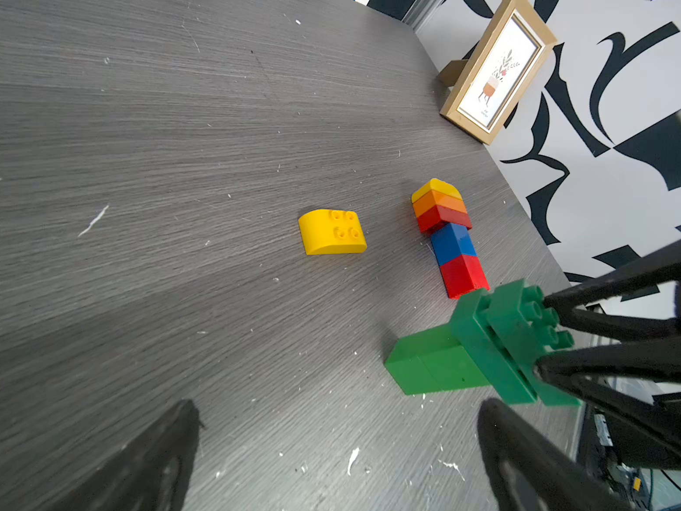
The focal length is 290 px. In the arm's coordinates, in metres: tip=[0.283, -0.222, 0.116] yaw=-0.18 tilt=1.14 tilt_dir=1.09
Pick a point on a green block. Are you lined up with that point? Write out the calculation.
Green block: pixel (441, 358)
Spot straight below the gripper: (238, 433)
Error right in the image ≈ 0.114 m
Error up in the image ≈ 0.042 m
Image right, in the arm's axes = (cos(yaw), sin(yaw)) = (cos(-0.18), sin(-0.18)) = (0.984, -0.179)
Image up, in the arm's axes = (-sin(yaw), cos(yaw)) = (0.179, 0.984)
Move = error right × image right + error up × image up = 0.114 × (0.984, -0.179) + 0.042 × (0.179, 0.984) = (0.120, 0.021) m
Goal = tip + move = (0.283, -0.222) + (0.120, 0.021) = (0.403, -0.201) m
Length of the move = √(0.120² + 0.021²) = 0.122 m
Lined up (within 0.02 m)? 0.122 ≥ 0.02, so no
